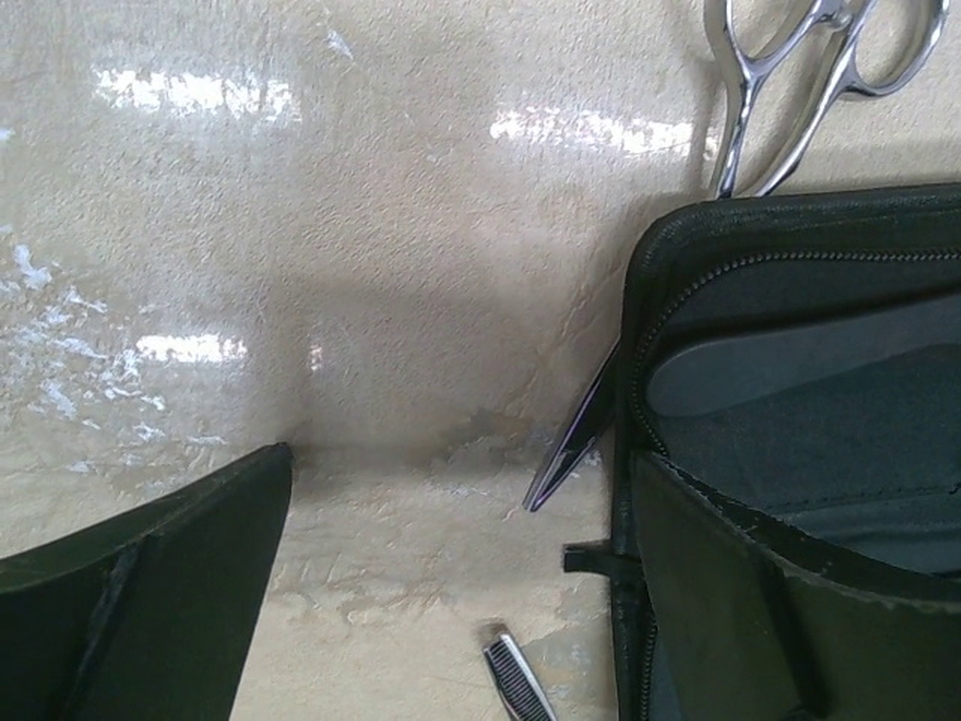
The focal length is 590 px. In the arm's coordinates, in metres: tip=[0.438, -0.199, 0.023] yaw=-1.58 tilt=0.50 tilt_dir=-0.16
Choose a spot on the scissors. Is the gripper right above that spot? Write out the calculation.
Scissors: pixel (753, 69)
Where the gripper would land: (456, 448)
Error right in the image ≈ 0.065 m
Error up in the image ≈ 0.092 m
Image right, in the arm's axes = (cos(yaw), sin(yaw)) = (cos(-1.58), sin(-1.58)) = (-0.009, -1.000)
Image up, in the arm's axes = (-sin(yaw), cos(yaw)) = (1.000, -0.009)
Move = error right × image right + error up × image up = 0.065 × (-0.009, -1.000) + 0.092 × (1.000, -0.009) = (0.091, -0.066) m
Target = tip + move = (0.438, -0.199) + (0.091, -0.066) = (0.529, -0.265) m
Distance to move = √(0.091² + (-0.066)²) = 0.112 m
Lined up (within 0.02 m)? 0.112 ≥ 0.02, so no
